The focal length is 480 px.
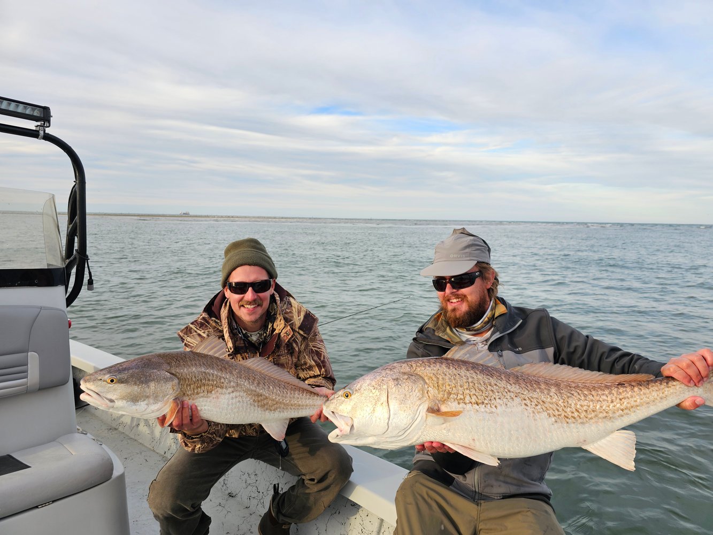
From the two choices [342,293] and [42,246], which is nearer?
[42,246]

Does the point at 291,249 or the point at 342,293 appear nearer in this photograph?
the point at 342,293

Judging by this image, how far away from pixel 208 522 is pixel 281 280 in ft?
50.9

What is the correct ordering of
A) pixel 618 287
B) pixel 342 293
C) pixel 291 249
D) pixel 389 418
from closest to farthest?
1. pixel 389 418
2. pixel 342 293
3. pixel 618 287
4. pixel 291 249

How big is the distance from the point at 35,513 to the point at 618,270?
27.6 metres

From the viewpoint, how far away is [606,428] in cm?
252

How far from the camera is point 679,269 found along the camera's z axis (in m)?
25.5

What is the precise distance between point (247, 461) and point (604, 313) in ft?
41.7

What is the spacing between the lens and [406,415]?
2383mm

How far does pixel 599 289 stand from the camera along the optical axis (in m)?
18.3

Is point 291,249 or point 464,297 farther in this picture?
point 291,249

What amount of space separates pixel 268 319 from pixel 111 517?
5.01ft

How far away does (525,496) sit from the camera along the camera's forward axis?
8.83 feet

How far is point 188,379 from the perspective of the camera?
112 inches

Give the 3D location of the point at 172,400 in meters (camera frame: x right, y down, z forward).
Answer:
(-1.08, 0.78, 2.79)

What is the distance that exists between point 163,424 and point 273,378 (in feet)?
2.31

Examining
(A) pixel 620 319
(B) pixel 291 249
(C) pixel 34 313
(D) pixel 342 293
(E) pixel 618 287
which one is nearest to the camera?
(C) pixel 34 313

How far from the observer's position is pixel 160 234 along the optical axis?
4931 centimetres

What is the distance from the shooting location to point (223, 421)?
2.95m

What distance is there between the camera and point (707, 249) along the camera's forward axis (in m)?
43.1

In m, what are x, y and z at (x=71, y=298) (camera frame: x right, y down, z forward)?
(-2.07, 0.22, 3.45)

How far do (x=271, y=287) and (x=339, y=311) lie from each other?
30.9 feet

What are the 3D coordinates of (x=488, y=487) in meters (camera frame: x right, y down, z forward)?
(0.75, 1.25, 2.71)
